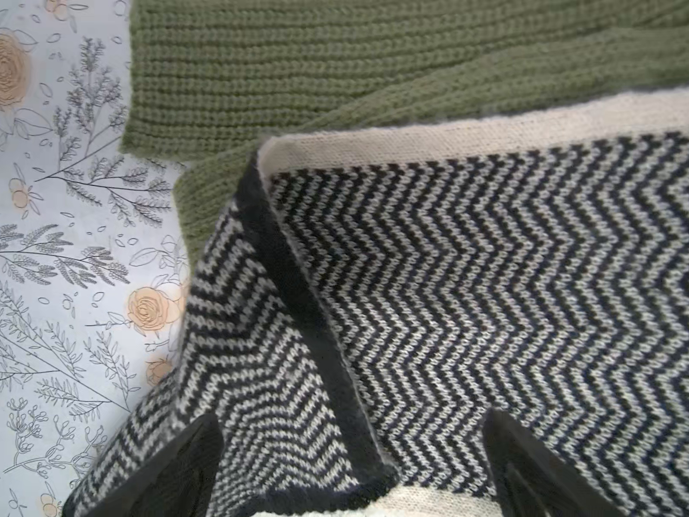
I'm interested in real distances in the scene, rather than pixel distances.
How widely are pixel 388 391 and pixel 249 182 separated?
124 millimetres

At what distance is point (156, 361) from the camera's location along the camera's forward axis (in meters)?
0.18

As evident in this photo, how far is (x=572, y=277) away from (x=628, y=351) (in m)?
0.04

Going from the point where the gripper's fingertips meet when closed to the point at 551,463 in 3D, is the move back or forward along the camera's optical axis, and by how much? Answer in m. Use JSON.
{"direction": "back", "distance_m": 0.025}

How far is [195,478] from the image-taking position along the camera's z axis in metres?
0.09

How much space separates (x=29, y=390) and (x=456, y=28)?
331 mm

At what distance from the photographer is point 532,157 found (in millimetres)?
132

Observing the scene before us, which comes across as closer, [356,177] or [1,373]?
[356,177]

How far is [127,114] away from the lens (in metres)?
0.17

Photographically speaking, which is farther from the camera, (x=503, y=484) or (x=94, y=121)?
(x=94, y=121)

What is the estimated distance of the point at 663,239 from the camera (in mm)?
129

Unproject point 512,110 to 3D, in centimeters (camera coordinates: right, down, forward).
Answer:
(7.7, -6.4, 13.3)

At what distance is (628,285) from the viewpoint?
0.13 meters

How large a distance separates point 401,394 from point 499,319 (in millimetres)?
63

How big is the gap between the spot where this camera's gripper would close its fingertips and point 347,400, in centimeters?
5.8

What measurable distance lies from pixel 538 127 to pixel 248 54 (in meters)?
0.14

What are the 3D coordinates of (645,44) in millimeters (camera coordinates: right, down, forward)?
(129, -86, 123)

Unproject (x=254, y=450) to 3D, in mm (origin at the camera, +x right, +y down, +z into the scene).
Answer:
(-51, 103, 167)

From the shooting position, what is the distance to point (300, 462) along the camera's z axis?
16.4cm

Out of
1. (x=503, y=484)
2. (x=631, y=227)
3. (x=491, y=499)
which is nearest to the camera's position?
(x=503, y=484)

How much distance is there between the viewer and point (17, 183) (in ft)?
0.60

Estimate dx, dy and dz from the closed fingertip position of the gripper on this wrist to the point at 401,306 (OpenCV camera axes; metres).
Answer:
(0.029, -0.027, 0.056)

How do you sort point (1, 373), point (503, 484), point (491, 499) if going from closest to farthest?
point (503, 484)
point (491, 499)
point (1, 373)

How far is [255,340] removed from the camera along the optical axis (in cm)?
14.4

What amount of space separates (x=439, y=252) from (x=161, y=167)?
0.533 feet

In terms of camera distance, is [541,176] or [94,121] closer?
[541,176]

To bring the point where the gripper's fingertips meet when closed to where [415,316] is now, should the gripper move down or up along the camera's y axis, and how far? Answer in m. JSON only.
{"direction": "up", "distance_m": 0.022}
